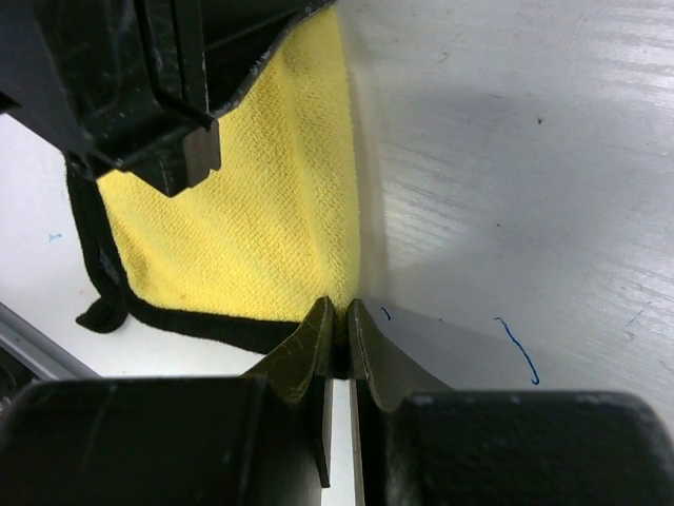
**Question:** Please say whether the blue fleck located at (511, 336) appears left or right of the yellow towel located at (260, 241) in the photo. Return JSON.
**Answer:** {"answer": "right"}

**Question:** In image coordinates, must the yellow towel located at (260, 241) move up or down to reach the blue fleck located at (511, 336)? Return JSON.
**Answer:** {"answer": "down"}

